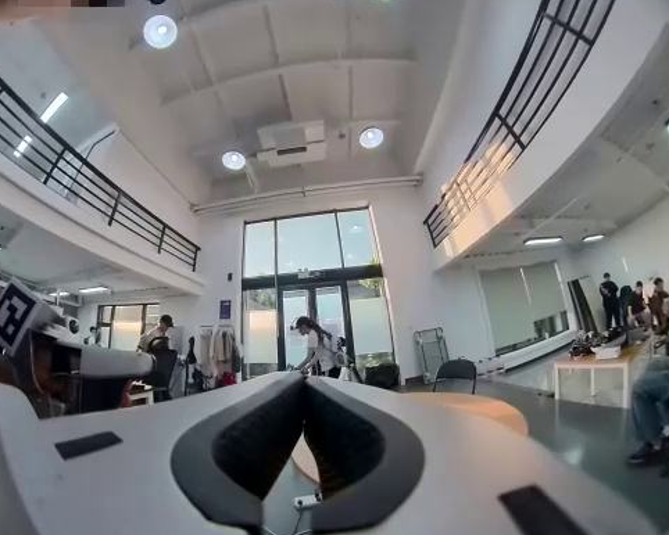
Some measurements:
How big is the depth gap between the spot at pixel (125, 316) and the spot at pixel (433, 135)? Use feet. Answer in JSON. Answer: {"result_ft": 2.0}
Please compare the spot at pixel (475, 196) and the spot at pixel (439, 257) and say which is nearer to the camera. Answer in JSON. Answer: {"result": "spot at pixel (475, 196)"}
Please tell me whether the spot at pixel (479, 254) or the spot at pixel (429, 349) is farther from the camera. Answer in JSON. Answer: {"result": "spot at pixel (479, 254)"}
